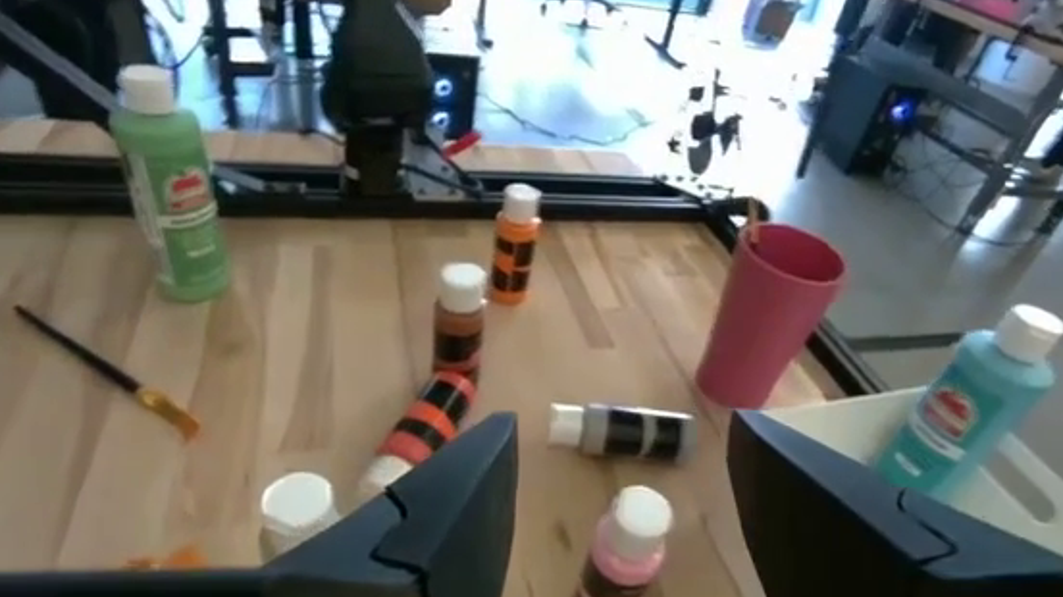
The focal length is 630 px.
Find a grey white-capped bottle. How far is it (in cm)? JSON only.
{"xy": [609, 430], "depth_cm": 40.9}
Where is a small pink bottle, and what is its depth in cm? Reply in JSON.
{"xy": [622, 569], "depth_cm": 28.5}
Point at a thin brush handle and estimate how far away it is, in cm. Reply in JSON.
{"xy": [104, 368], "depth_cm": 40.2}
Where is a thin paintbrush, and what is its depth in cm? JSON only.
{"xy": [151, 397], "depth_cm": 39.2}
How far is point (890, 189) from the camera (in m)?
3.27
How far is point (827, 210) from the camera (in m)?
2.93
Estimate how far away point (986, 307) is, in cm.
248.5
